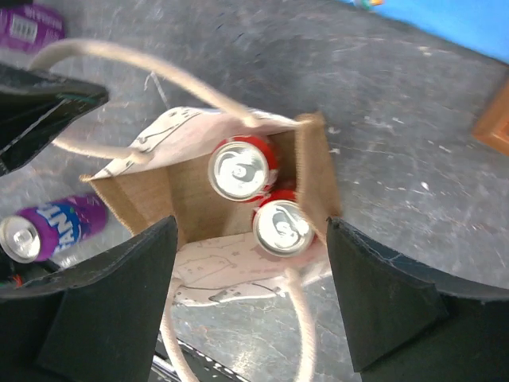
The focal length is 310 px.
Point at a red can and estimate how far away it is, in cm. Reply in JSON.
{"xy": [281, 231], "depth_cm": 28.3}
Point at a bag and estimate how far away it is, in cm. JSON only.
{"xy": [154, 179], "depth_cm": 35.1}
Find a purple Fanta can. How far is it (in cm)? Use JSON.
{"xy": [29, 27], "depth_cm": 35.4}
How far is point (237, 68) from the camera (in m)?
0.376
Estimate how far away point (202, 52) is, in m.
0.380
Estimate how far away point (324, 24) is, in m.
0.349
